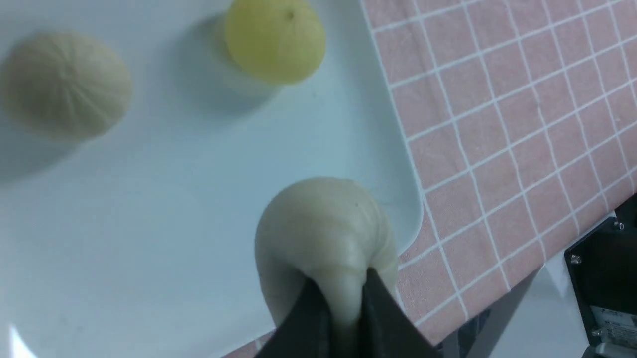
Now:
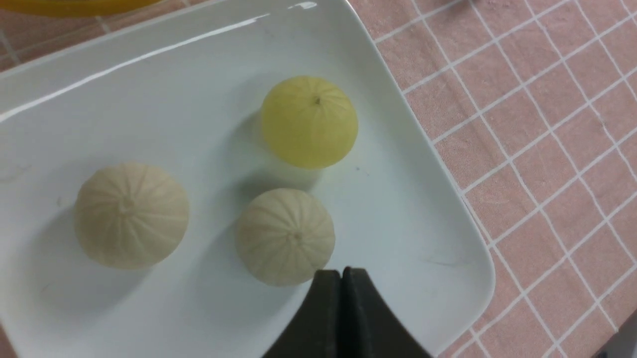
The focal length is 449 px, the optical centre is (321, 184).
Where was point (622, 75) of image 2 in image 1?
[563, 66]
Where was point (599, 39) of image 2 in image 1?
[552, 28]
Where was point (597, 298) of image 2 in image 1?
[500, 259]
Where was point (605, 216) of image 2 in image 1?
[522, 188]
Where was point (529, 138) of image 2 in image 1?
[474, 104]
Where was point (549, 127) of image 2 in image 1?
[493, 98]
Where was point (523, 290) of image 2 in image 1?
[440, 240]
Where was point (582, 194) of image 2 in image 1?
[508, 165]
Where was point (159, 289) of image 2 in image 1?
[87, 174]
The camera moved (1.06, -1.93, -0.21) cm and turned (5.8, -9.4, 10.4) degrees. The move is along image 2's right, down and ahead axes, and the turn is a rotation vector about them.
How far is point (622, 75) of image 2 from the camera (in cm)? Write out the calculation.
Same point in image 1: (563, 66)
Lens distortion: small
Without the rotation = (563, 66) rotated by (-5.8, 9.4, -10.4) degrees = (635, 52)
Parallax in y = 52 - 75 = -23 px
Pixels from centre = 52 - 184 = -132 px
Depth = (focal length · move down - pixels from centre · move ahead) / parallax = (449 · (-1.93) - (-132) · (-0.21)) / (-23) = (-866.57 - 27.72) / (-23) = -894.29 / (-23) = 38.9 cm
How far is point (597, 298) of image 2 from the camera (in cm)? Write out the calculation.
Same point in image 1: (500, 259)
Lens distortion: small
Without the rotation = (500, 259) rotated by (-5.8, 9.4, -10.4) degrees = (613, 271)
Parallax in y = 271 - 298 = -27 px
Pixels from centre = 271 - 184 = 87 px
Depth = (focal length · move down - pixels from centre · move ahead) / parallax = (449 · (-1.93) - 87 · (-0.21)) / (-27) = (-866.57 - (-18.27)) / (-27) = -848.3 / (-27) = 31.4 cm
